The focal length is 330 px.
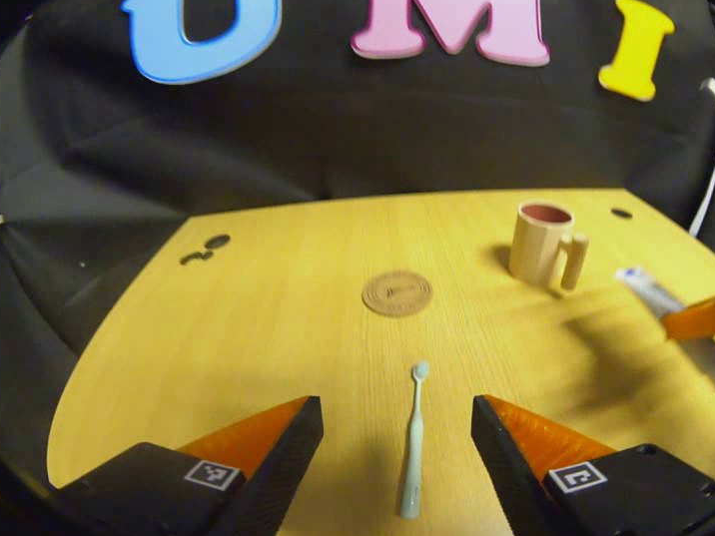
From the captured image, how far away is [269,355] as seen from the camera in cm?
33.1

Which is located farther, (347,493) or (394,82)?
(394,82)

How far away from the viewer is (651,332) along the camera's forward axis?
0.262 m

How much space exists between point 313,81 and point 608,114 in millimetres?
610

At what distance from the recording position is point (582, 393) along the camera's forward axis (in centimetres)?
22.5

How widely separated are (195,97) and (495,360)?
629 millimetres

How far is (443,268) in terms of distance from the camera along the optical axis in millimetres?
422

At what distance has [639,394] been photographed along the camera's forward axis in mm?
202

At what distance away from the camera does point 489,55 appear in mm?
403

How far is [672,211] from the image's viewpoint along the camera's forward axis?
23.00 inches

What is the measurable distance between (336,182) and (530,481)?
1.990 feet

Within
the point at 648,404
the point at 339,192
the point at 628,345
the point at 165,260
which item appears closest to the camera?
the point at 648,404

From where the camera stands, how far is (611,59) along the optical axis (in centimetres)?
35.6

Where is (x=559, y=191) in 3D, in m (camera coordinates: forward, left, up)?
(0.590, -0.445, 0.195)

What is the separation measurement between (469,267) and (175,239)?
0.566m

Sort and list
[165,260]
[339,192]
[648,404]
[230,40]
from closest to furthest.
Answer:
1. [648,404]
2. [230,40]
3. [165,260]
4. [339,192]

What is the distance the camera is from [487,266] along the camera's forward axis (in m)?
0.418

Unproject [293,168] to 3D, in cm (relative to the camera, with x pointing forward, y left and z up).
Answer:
(57.8, 12.8, 21.4)

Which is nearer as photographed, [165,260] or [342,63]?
[342,63]

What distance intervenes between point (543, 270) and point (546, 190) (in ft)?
1.180

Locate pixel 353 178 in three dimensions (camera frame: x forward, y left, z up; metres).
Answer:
(0.597, 0.012, 0.197)

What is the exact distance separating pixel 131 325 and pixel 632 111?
3.472 feet

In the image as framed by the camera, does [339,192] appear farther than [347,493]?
Yes
